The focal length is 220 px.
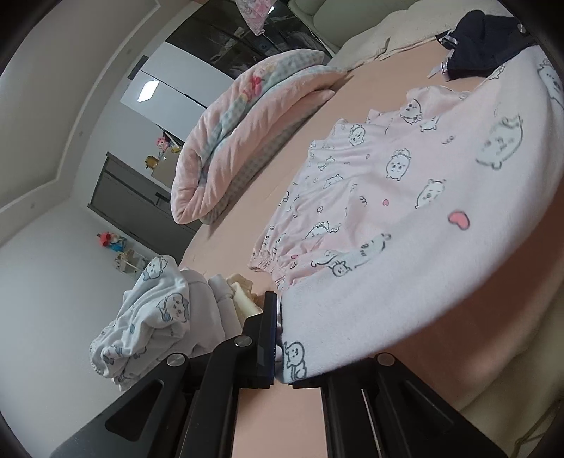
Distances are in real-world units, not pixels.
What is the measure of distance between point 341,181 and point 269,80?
26.90 inches

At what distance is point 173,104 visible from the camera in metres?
1.672

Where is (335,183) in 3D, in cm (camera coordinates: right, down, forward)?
(8.6, -8.2, 31.0)

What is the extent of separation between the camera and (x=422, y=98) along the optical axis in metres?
0.186

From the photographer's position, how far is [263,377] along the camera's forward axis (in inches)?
2.47

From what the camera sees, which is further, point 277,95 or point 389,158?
point 277,95

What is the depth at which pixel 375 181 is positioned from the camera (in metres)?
0.238

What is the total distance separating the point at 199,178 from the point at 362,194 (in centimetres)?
78.4

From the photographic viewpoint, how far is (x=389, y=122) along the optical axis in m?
0.258

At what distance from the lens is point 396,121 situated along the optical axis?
24.3 centimetres

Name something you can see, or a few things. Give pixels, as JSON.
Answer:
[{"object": "peach bed sheet", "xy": [281, 170]}]

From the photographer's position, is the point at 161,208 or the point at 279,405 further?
the point at 161,208

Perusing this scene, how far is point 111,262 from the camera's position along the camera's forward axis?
217.6 centimetres

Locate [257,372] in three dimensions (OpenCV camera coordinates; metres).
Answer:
(-0.007, 0.046, 0.064)

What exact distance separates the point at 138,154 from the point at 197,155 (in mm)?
2088

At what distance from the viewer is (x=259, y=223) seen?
0.518 m

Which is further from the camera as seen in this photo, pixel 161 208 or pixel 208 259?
pixel 161 208

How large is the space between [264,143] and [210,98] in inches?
58.49
